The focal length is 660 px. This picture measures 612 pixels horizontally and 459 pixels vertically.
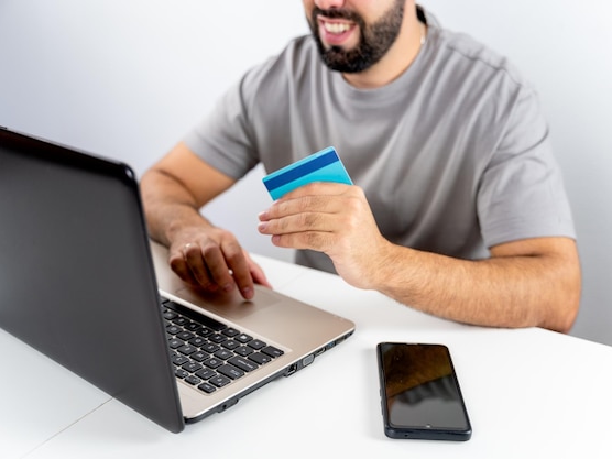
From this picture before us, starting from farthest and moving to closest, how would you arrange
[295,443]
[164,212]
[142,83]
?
[142,83]
[164,212]
[295,443]

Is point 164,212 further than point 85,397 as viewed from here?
Yes

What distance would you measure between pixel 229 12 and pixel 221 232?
1.00m

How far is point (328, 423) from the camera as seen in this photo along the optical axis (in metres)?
0.70

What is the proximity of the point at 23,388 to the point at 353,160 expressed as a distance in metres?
0.78

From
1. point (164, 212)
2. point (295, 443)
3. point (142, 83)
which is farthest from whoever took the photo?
point (142, 83)

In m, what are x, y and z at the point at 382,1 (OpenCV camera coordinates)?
(0.14, -0.43, 1.24)

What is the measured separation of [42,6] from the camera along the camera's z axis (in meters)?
2.11

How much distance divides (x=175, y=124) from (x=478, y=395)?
1537mm

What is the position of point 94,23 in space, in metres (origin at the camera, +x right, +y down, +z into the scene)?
(-0.67, -0.65, 2.09)

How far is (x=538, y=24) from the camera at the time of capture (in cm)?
133

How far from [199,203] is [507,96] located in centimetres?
69

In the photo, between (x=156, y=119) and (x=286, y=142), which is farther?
(x=156, y=119)

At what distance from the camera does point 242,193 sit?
1983mm

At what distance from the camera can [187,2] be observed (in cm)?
191

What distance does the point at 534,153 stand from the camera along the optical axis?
1.15m

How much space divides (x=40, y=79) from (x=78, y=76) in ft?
0.41

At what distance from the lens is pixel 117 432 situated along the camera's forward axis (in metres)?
0.70

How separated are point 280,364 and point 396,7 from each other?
781 mm

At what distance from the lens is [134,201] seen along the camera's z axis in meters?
0.53

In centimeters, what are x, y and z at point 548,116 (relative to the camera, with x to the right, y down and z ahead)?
(50, -24, 138)

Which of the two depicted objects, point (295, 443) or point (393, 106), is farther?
point (393, 106)

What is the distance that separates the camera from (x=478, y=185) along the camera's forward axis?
1.22 meters
